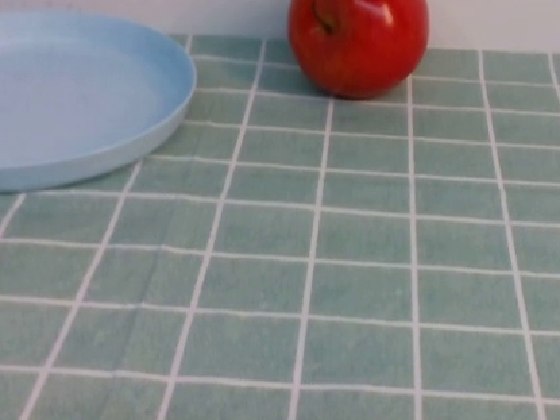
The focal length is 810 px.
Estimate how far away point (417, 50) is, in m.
0.45
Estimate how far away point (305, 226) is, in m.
0.38
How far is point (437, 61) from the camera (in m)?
0.50
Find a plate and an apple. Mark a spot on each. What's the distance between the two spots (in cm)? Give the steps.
Plate: at (41, 92), depth ≈ 43.9 cm
Apple: at (358, 29), depth ≈ 42.6 cm
Offset across the image ≈ 17.2 cm
Depth offset = 43.9 − 42.6 = 1.3 cm
Straight-line distance = √(offset across the image² + depth offset²) = √(17.2² + 1.3²) = 17.2 cm
